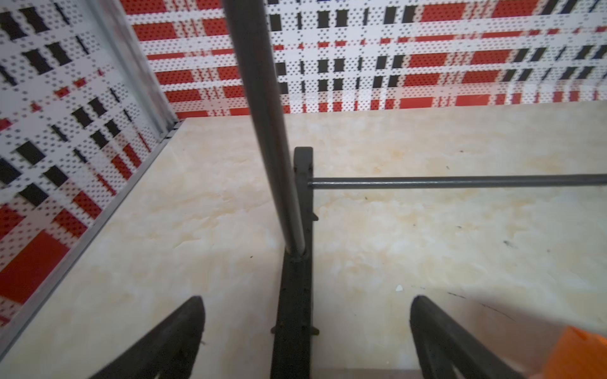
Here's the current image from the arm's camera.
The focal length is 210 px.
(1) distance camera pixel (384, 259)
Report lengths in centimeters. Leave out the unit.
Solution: 20.7
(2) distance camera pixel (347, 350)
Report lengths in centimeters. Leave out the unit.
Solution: 16.0
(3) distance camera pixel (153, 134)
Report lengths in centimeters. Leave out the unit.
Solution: 43.0
